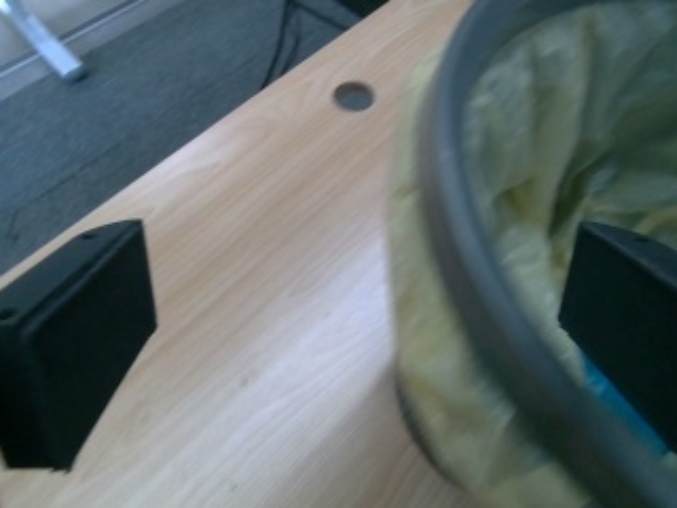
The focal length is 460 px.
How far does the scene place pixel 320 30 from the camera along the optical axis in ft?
5.102

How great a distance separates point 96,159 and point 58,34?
58.9 cm

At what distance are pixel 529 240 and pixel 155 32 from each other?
163.6cm

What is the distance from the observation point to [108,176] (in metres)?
1.250

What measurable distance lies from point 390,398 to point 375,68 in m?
0.391

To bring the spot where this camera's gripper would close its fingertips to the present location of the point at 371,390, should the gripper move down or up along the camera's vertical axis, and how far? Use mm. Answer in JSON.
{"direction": "down", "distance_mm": 119}

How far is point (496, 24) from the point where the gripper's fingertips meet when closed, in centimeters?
11.7

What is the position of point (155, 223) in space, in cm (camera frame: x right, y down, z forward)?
(-18.3, -3.1, 45.6)

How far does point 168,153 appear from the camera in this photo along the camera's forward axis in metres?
1.289

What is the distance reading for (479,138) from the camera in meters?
0.185

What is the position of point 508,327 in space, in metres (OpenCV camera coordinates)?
(0.042, 0.018, 0.114)

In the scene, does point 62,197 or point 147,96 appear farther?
point 147,96

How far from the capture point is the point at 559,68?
0.206 m

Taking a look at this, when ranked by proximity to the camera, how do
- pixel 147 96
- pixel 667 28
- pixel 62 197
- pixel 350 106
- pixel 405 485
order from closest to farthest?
pixel 667 28, pixel 405 485, pixel 350 106, pixel 62 197, pixel 147 96

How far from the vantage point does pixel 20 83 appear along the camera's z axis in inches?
55.31

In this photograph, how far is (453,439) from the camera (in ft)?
0.421

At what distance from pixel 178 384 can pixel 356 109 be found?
35.2 centimetres

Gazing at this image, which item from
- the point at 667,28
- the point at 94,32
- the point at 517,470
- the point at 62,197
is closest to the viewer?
the point at 517,470

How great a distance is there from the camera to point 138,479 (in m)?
0.349

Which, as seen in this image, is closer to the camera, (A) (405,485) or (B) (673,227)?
(B) (673,227)

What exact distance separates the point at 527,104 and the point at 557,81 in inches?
0.75

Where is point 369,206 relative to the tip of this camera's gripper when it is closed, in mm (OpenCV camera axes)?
(28, -44, 361)

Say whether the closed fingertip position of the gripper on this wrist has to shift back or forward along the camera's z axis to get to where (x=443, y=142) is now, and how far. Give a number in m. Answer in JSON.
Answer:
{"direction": "forward", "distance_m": 0.032}

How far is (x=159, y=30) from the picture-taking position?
1.534m

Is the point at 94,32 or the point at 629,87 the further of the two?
the point at 94,32

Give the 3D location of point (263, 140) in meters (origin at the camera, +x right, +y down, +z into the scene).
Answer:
(-0.083, -0.125, 0.506)

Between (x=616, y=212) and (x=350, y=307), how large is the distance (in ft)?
0.735
